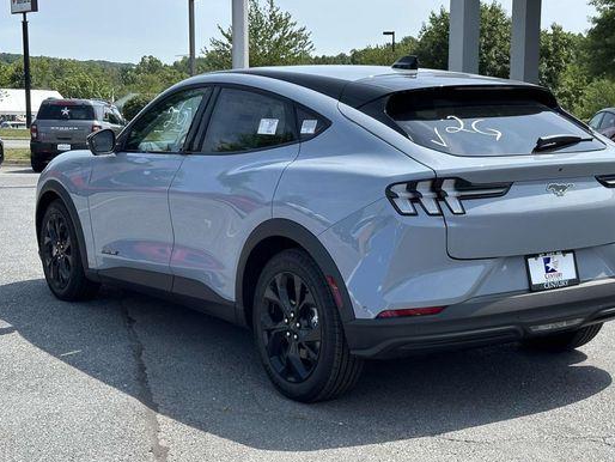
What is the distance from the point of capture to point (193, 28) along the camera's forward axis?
87.8ft

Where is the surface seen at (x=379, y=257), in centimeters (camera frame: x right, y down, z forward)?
(33, 12, 430)

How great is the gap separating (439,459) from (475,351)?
70.9 inches

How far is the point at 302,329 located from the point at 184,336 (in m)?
1.62

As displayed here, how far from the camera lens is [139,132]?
255 inches

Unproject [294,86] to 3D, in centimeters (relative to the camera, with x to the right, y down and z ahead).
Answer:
(-7, -79, 524)

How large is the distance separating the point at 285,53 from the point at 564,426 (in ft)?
136

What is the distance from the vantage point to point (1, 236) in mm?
10915

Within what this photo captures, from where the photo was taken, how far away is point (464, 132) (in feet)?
15.4

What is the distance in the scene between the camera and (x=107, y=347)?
5966mm

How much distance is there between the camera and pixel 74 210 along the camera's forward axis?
6.97m

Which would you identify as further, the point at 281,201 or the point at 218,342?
the point at 218,342

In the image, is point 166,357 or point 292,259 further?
point 166,357

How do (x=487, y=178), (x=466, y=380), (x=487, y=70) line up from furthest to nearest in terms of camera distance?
(x=487, y=70)
(x=466, y=380)
(x=487, y=178)

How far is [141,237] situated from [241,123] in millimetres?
1150

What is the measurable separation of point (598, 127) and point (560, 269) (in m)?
19.6

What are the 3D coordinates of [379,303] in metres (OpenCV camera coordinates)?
(0.33, 0.33, 4.32)

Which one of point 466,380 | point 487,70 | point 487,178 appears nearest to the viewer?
point 487,178

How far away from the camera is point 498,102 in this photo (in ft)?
16.5

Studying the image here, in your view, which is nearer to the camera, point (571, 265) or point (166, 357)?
point (571, 265)

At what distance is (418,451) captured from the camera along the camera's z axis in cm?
417

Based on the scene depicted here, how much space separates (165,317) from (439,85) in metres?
2.90

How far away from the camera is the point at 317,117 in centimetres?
497
